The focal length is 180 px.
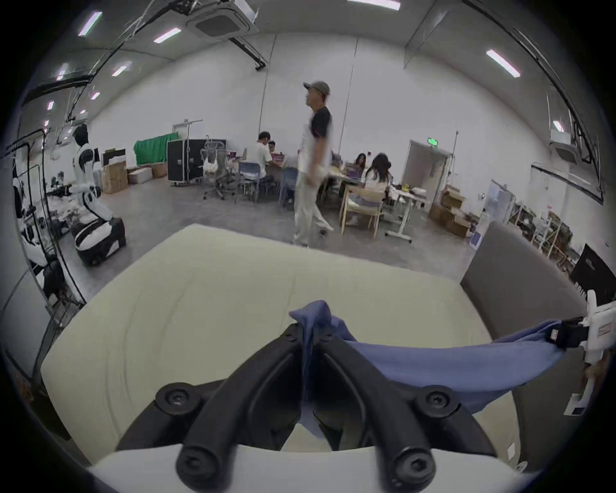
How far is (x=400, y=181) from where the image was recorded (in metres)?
4.85

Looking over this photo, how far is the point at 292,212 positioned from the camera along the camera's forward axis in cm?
304.8

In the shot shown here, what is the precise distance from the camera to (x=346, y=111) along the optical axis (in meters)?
4.17

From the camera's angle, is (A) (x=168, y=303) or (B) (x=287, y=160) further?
(B) (x=287, y=160)

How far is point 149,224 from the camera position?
2080 mm

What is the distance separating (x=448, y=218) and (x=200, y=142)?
23.345ft

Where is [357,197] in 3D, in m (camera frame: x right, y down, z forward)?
(0.702, -0.704, 2.471)

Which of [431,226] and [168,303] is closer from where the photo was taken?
[168,303]

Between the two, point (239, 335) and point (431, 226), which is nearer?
point (239, 335)

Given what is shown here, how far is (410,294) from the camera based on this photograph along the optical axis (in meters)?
0.83

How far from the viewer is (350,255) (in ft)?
6.87

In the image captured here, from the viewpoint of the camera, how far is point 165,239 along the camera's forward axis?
1.83 meters

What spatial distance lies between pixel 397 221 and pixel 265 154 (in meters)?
2.92

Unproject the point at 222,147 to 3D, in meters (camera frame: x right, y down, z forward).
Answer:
(-1.558, -1.832, 2.776)

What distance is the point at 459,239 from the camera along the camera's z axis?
3.61 m

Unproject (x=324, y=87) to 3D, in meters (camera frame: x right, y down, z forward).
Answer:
(0.149, -1.431, 1.215)

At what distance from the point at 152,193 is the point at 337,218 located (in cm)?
456.7

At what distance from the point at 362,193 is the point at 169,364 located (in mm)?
2492

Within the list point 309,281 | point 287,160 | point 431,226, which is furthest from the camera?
point 431,226

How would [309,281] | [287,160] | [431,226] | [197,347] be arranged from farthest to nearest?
[431,226] > [287,160] > [309,281] > [197,347]

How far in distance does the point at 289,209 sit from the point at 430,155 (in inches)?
197.98

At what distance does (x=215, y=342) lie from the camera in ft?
1.59

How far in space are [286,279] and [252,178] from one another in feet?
8.49
